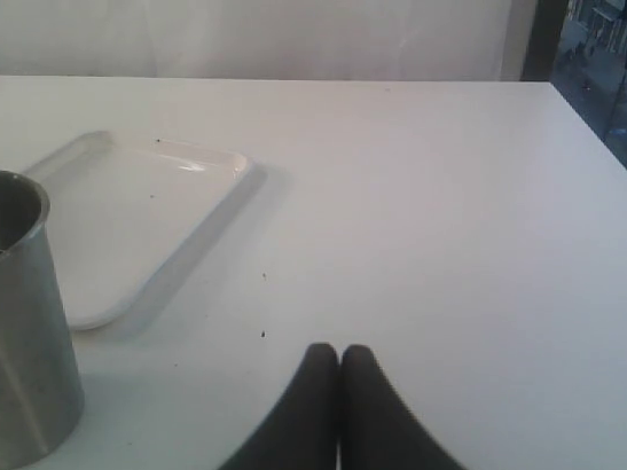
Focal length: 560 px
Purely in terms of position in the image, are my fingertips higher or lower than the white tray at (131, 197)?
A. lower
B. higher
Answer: A. lower
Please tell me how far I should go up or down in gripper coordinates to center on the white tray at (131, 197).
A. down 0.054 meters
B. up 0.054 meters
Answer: A. down 0.054 meters
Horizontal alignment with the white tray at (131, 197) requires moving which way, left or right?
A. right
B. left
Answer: B. left
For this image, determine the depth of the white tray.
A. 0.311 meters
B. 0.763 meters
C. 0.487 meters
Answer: C. 0.487 meters
